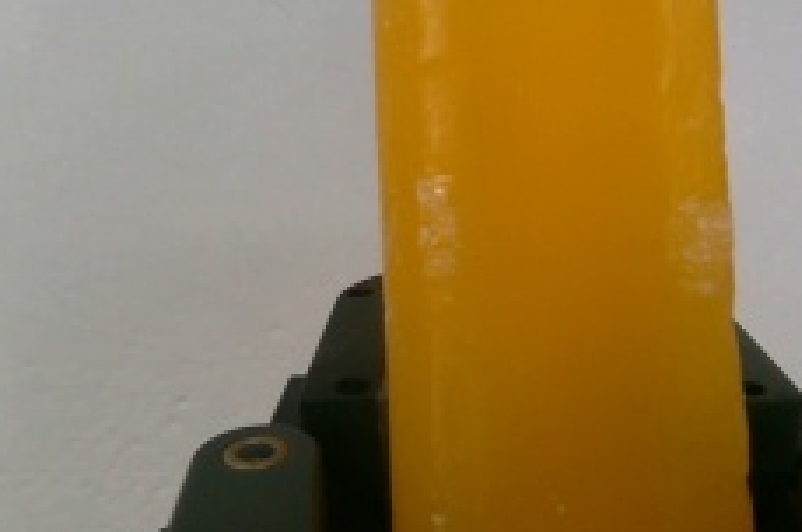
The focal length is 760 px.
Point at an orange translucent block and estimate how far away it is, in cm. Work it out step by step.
Position in the image: (569, 428)
Edges: (391, 362), (734, 350)
Size in the image = sqrt((734 - 391)^2 + (362 - 350)^2) = 343 px
Physical size ≈ 3.4 cm
Distance = focal length * physical size / size in the image = 760 * 3.4 / 343 = 7.5 cm
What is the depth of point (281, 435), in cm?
8.0
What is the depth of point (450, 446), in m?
0.074
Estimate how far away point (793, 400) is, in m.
0.083
